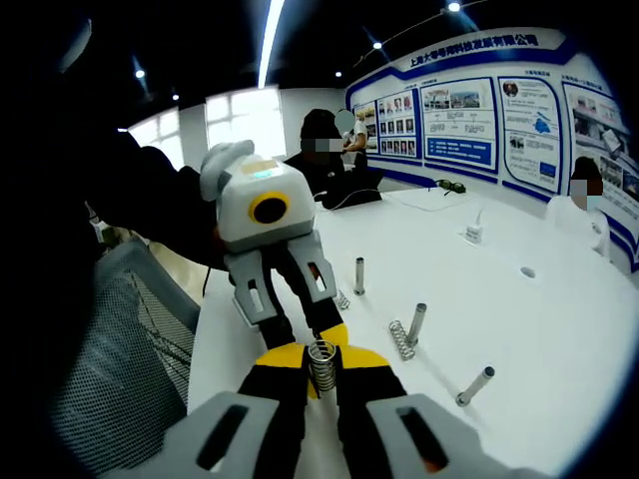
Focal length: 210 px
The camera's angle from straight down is 66°.
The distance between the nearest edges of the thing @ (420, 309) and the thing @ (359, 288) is 10 centimetres.
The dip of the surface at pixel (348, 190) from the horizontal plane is 85°.
